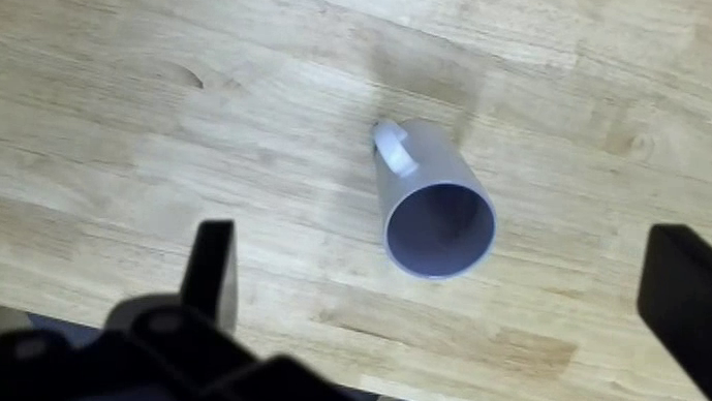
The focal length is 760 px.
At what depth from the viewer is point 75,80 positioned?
610 millimetres

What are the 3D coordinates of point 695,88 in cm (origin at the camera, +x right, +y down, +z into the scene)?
(28.7, -9.6, 66.2)

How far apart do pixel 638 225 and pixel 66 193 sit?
525 mm

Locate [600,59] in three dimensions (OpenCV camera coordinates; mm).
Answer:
(203, -118, 642)

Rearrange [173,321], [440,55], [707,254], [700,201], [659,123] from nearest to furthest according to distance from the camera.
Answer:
[173,321], [707,254], [440,55], [659,123], [700,201]

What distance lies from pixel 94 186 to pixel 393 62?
0.933ft

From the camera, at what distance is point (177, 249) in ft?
2.296

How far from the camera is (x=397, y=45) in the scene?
62.0 cm

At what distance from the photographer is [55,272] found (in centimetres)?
70.1

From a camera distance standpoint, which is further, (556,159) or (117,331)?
(556,159)

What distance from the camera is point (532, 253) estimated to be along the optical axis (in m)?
0.735

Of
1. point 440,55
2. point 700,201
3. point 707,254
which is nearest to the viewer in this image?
point 707,254

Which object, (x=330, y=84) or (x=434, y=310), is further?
(x=434, y=310)

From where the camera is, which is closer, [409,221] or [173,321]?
[173,321]

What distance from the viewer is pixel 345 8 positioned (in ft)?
1.971

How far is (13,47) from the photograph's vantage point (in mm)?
591

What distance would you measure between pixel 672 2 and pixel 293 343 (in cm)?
46.2

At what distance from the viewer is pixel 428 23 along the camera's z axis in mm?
613

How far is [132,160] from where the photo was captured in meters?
0.651

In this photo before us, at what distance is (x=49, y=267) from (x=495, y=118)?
43.1 centimetres

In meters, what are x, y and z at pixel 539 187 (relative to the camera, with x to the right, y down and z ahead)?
(0.165, -0.012, 0.699)

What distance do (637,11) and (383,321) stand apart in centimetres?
36.6

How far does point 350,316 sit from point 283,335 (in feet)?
0.230
